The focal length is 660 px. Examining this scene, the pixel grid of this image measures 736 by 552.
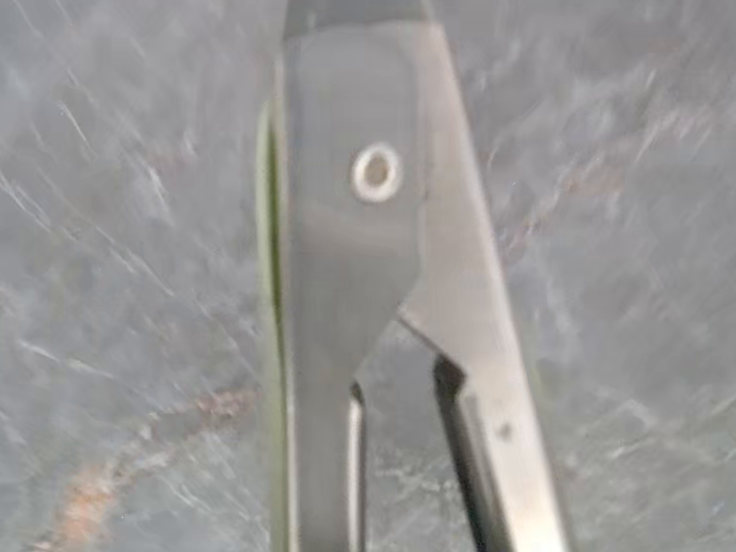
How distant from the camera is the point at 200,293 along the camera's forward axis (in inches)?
6.83

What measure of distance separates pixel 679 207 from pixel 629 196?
1.3 cm

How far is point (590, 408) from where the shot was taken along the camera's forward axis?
171mm

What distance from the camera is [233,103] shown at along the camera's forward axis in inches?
7.12

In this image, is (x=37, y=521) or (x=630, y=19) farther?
(x=630, y=19)

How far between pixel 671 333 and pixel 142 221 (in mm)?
141

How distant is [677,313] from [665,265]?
12 millimetres

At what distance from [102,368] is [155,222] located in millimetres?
39

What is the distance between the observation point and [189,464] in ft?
0.548

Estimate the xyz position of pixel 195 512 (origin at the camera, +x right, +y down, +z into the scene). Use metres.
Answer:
(-0.046, 0.058, 0.165)

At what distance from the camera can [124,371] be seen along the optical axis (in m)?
0.170

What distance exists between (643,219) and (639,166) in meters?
0.013

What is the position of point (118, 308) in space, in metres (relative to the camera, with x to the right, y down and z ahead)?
(-0.068, 0.008, 0.172)

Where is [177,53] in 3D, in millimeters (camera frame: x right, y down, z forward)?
(-53, -56, 183)

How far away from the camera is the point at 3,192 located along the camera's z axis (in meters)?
0.176

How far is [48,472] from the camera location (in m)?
0.166

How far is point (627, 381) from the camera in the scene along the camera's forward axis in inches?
6.80

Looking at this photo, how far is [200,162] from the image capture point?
17.9 cm

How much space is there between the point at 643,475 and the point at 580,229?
6.0 centimetres
